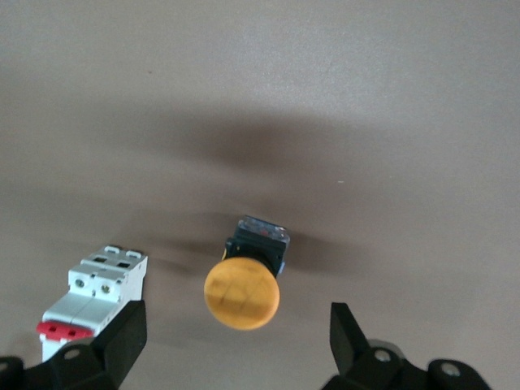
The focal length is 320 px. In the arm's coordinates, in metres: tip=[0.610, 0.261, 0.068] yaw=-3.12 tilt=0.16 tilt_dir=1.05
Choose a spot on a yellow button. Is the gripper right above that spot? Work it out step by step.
Yellow button: pixel (241, 295)
Going straight down, the gripper lands at: (241, 310)
Gap right in the image: about 0.001 m
Gap up in the image: about 0.013 m
Image right, in the arm's axes = (cos(yaw), sin(yaw)) = (cos(-3.12), sin(-3.12)) = (-1.000, -0.022)
Image up, in the arm's axes = (-sin(yaw), cos(yaw)) = (0.022, -1.000)
Move = gap right * image right + gap up * image up = 0.001 * (-1.000, -0.022) + 0.013 * (0.022, -1.000) = (-0.001, -0.013) m
New position = tip + move = (0.610, 0.261) + (-0.001, -0.013) = (0.609, 0.248) m
Distance to move = sqrt((-0.001)^2 + (-0.013)^2) = 0.013 m
Lined up (within 0.02 m)? 0.013 < 0.02, so yes
